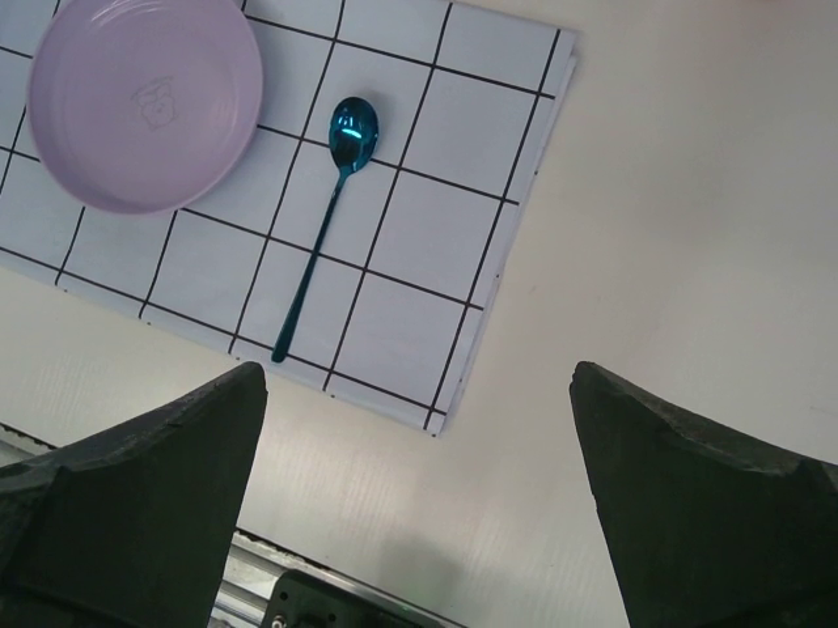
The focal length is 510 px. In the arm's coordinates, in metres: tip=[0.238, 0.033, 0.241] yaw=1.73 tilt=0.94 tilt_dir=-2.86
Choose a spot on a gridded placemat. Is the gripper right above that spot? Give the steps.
Gridded placemat: pixel (464, 81)
Spot straight below the gripper: (469, 346)
Error right in the image: about -0.003 m
Error up in the image: about 0.200 m
Image right, in the arm's axes = (cos(yaw), sin(yaw)) = (cos(1.73), sin(1.73)) = (-0.159, 0.987)
Image up, in the arm's axes = (-sin(yaw), cos(yaw)) = (-0.987, -0.159)
Move = error right * image right + error up * image up = -0.003 * (-0.159, 0.987) + 0.200 * (-0.987, -0.159) = (-0.197, -0.035) m
Goal = tip + move = (0.238, 0.033) + (-0.197, -0.035) = (0.041, -0.002) m
Distance to move = sqrt((-0.197)^2 + (-0.035)^2) = 0.200 m
Lined up (within 0.02 m)? 0.200 >= 0.02, so no
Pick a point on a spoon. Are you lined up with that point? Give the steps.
Spoon: pixel (354, 130)
Spot straight below the gripper: (469, 346)
Error right in the image: about -0.080 m
Error up in the image: about 0.156 m
Image right, in the arm's axes = (cos(yaw), sin(yaw)) = (cos(1.73), sin(1.73)) = (-0.159, 0.987)
Image up, in the arm's axes = (-sin(yaw), cos(yaw)) = (-0.987, -0.159)
Move = error right * image right + error up * image up = -0.080 * (-0.159, 0.987) + 0.156 * (-0.987, -0.159) = (-0.141, -0.104) m
Goal = tip + move = (0.238, 0.033) + (-0.141, -0.104) = (0.097, -0.071) m
Distance to move = sqrt((-0.141)^2 + (-0.104)^2) = 0.175 m
Lined up (within 0.02 m)? 0.175 >= 0.02, so no
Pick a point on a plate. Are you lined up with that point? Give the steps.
Plate: pixel (144, 94)
Spot straight below the gripper: (469, 346)
Error right in the image: about -0.265 m
Error up in the image: about 0.206 m
Image right, in the arm's axes = (cos(yaw), sin(yaw)) = (cos(1.73), sin(1.73)) = (-0.159, 0.987)
Image up, in the arm's axes = (-sin(yaw), cos(yaw)) = (-0.987, -0.159)
Move = error right * image right + error up * image up = -0.265 * (-0.159, 0.987) + 0.206 * (-0.987, -0.159) = (-0.161, -0.294) m
Goal = tip + move = (0.238, 0.033) + (-0.161, -0.294) = (0.077, -0.261) m
Distance to move = sqrt((-0.161)^2 + (-0.294)^2) = 0.335 m
Lined up (within 0.02 m)? 0.335 >= 0.02, so no
